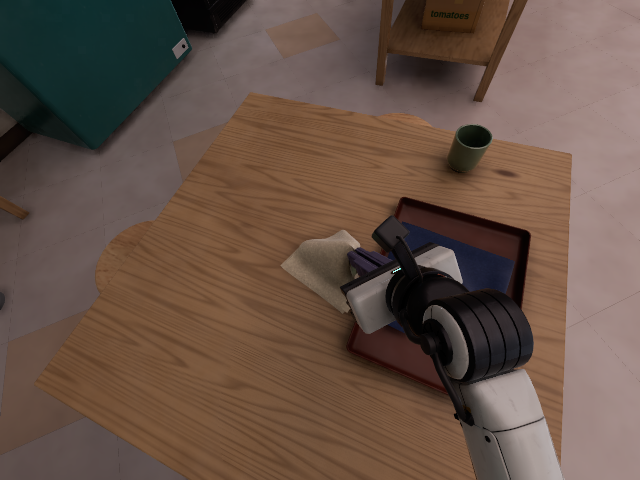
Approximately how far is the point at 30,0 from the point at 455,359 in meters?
2.150

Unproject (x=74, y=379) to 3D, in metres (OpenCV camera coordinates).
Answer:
(-0.420, 0.239, 0.501)

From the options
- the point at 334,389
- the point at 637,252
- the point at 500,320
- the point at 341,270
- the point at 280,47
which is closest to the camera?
the point at 500,320

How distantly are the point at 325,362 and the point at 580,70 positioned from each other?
2.391 meters

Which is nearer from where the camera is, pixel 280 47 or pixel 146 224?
pixel 146 224

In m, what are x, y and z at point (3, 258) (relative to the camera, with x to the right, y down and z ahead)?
(-1.639, 0.096, 1.519)

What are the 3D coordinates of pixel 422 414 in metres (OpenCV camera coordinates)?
(0.151, 0.258, 0.433)

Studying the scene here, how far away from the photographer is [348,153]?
0.685 metres

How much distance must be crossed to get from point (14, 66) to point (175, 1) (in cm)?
135.6

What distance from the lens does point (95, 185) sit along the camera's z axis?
170.3 cm

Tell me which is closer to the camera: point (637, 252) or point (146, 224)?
point (146, 224)

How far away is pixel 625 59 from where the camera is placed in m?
1.796

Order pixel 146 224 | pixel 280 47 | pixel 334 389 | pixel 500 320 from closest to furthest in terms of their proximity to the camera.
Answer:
pixel 500 320, pixel 334 389, pixel 146 224, pixel 280 47

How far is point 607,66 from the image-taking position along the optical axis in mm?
1781

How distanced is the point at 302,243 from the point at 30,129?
2366 mm

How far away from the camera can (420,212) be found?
23.22 inches

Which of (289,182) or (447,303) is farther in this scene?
(289,182)

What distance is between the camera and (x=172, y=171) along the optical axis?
1.700 m

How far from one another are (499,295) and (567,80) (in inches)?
89.33

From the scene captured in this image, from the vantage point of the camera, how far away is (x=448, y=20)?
1669 millimetres

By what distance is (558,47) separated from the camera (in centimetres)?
190.5

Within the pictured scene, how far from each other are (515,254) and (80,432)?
1.554 meters

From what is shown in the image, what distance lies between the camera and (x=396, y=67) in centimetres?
196.0
